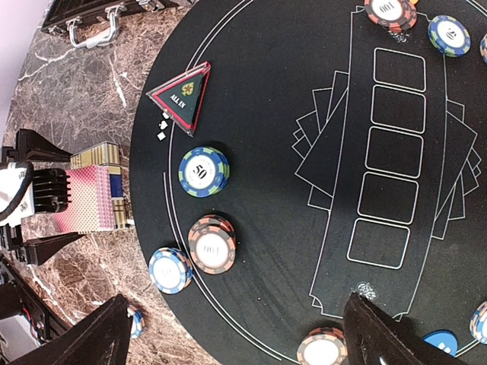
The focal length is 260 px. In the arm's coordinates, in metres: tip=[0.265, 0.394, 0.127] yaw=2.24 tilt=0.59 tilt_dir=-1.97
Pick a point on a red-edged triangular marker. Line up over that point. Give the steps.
Red-edged triangular marker: pixel (178, 96)
Going straight down, the gripper lands at: (280, 256)
Gap right in the picture ≈ -0.089 m
Gap up in the picture ≈ 0.139 m
Picture right, in the arm's axes = (cos(yaw), sin(yaw)) = (cos(2.24), sin(2.24)) = (-0.620, 0.784)
Picture up, in the arm's axes = (-sin(yaw), cos(yaw)) = (-0.784, -0.620)
Move = gap right · picture right + gap up · picture up = -0.089 · (-0.620, 0.784) + 0.139 · (-0.784, -0.620) = (-0.054, -0.156) m
Target = tip + move = (0.265, 0.394) + (-0.054, -0.156) = (0.211, 0.238) m
Length of the move = √((-0.054)² + (-0.156)²) = 0.165 m
Lined up before moving (within 0.02 m)? 0.165 ≥ 0.02, so no
